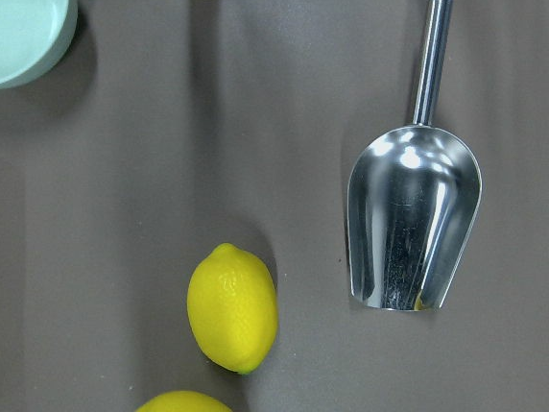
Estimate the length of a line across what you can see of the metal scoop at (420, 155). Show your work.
Actual span ≈ 8.0 cm
Opposite edges: (375, 140), (480, 175)
Span in the image = √((480 - 375)² + (175 - 140)²) = 111 px
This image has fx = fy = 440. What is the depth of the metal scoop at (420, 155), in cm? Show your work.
Depth = focal length × actual span / span in the image = 440 × 8.0 / 111 = 31.7 cm
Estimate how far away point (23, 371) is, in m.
0.357
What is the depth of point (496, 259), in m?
0.359
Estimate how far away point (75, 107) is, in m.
0.368
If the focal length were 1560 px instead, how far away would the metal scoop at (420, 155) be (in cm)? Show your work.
Depth = focal length × actual span / span in the image = 1560 × 8.0 / 111 = 112.4 cm
